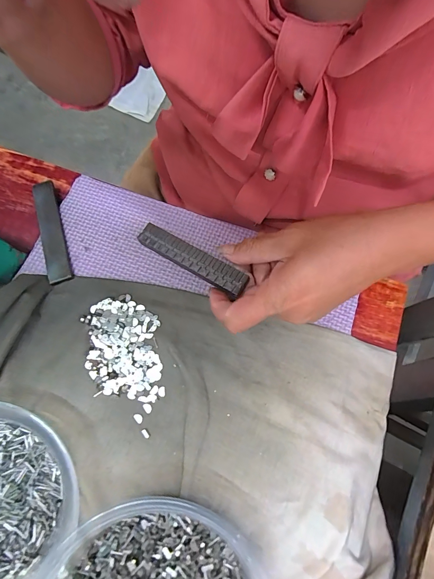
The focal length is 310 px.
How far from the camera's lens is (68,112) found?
1211 mm

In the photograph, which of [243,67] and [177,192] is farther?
[177,192]

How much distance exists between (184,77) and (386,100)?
0.485 feet

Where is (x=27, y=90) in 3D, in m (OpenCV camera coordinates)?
(-0.755, -0.793, 1.239)

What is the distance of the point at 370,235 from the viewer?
18.6cm

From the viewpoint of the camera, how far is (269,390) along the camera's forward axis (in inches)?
9.12

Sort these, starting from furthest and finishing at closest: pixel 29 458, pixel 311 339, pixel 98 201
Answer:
pixel 98 201 → pixel 311 339 → pixel 29 458

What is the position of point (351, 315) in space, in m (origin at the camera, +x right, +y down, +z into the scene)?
(0.110, 0.021, 0.254)

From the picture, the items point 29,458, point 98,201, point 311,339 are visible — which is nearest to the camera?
point 29,458

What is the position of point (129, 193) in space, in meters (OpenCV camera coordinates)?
(-0.078, -0.086, 0.279)

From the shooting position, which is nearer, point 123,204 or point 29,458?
point 29,458

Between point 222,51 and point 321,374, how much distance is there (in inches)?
9.44

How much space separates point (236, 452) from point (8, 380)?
0.553ft

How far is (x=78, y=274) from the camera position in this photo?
255 mm

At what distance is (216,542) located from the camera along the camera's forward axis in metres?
0.178

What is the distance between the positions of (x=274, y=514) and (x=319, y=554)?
0.126 feet

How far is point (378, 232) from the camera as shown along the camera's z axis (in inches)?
7.30

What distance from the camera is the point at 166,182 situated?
1.268 feet

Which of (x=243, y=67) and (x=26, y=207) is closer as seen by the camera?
(x=243, y=67)

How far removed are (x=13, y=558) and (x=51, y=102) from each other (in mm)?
1486

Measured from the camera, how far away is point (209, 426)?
0.732 feet

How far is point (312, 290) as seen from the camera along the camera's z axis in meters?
0.191

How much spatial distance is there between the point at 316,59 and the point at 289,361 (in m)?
0.192
